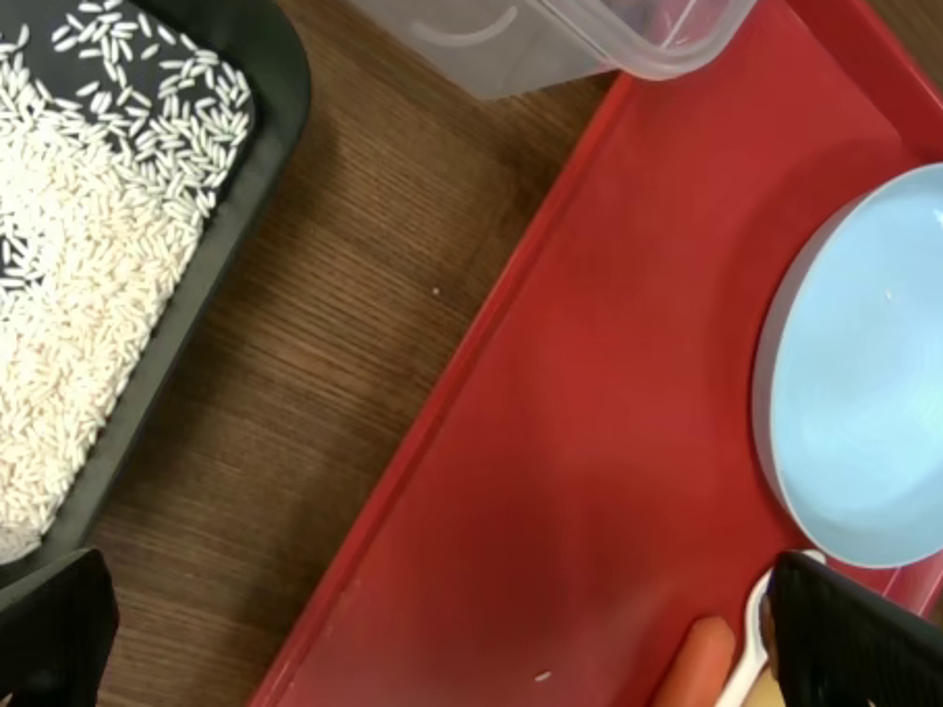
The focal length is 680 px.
Q: Is there more horizontal room between the light blue bowl at x=910, y=334 and the right edge of the photo than between it and the left edge?
A: no
Q: To push the carrot at x=703, y=660 aside, should the gripper travel along the right or left part of the frame?
A: right
